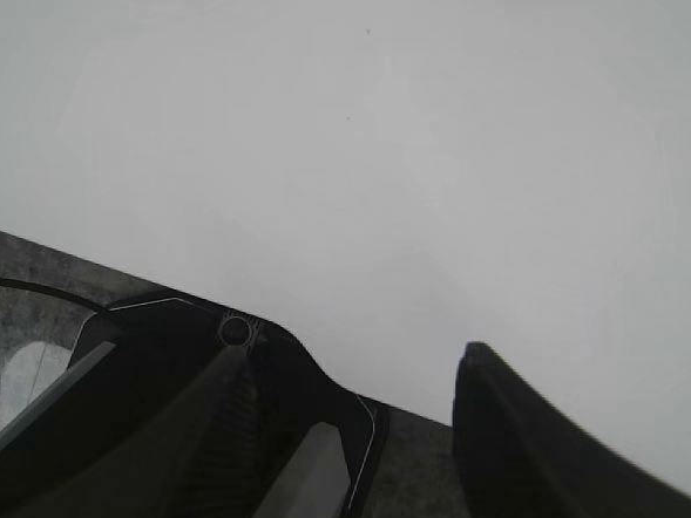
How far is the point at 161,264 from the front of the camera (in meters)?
0.365

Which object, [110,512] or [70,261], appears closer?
[110,512]

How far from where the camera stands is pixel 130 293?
116.2 cm

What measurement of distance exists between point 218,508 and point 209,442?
0.014 metres

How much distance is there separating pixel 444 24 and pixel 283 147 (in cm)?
12.6

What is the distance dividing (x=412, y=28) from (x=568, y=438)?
0.323 metres

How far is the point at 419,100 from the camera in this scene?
354 mm

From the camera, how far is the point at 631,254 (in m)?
0.335

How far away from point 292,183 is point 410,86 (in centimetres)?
9.5

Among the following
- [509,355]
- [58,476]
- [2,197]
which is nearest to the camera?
[509,355]

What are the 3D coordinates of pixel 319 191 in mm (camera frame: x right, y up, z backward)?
(-16, 42, -357)

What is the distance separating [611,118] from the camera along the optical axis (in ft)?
1.119

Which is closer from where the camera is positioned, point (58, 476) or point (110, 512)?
point (110, 512)

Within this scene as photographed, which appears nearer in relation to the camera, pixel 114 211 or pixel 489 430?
pixel 489 430

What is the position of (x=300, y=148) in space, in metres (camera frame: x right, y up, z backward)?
(-0.028, 0.070, -0.360)

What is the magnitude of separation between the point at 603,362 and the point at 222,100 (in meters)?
0.281

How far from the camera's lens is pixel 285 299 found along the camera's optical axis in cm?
35.5

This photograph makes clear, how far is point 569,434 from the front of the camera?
0.273 feet

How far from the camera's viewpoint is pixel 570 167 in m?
0.342

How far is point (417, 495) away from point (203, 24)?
93.8 centimetres

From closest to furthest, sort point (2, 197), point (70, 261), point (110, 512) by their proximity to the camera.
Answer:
point (110, 512)
point (2, 197)
point (70, 261)

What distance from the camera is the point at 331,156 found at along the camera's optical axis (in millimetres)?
357

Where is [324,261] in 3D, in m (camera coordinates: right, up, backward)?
(-0.013, -0.002, -0.354)
